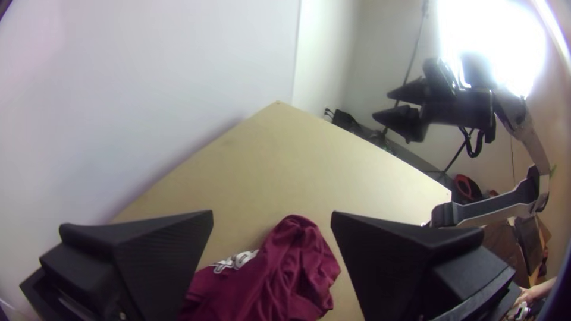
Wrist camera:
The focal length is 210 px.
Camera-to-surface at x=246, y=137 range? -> 64.5 cm, roughly.
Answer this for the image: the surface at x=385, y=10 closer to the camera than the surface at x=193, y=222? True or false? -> False
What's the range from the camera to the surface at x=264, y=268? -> I'd say 32.0 cm.
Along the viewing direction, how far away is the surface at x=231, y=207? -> Around 47.3 cm.
